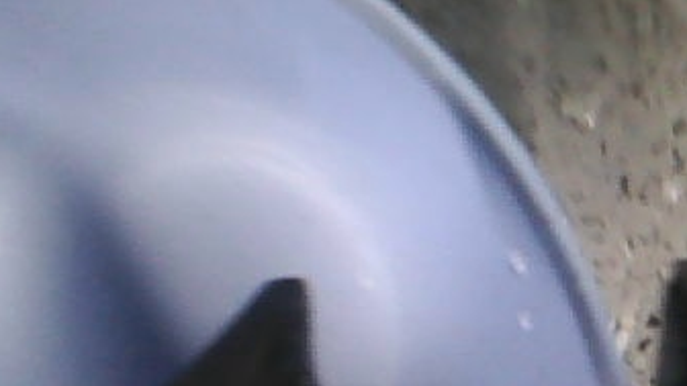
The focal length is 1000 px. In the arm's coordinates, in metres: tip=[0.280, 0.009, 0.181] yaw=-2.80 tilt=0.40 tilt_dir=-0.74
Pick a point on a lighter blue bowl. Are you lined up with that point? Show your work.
Lighter blue bowl: pixel (119, 105)
Where the gripper would land: (505, 333)
Offset right in the picture ≈ -0.072 m
Offset up in the picture ≈ 0.028 m
Picture right, in the arm's axes = (cos(yaw), sin(yaw)) = (cos(-2.80), sin(-2.80)) = (-0.942, -0.335)
Picture up, in the arm's axes = (-sin(yaw), cos(yaw)) = (0.335, -0.942)
Move = offset right × picture right + offset up × picture up = -0.072 × (-0.942, -0.335) + 0.028 × (0.335, -0.942) = (0.077, -0.002) m
Goal = tip + move = (0.280, 0.009) + (0.077, -0.002) = (0.357, 0.007) m
Distance to move = √(0.077² + (-0.002)²) = 0.077 m
Lined up (within 0.02 m)? 0.077 ≥ 0.02, so no
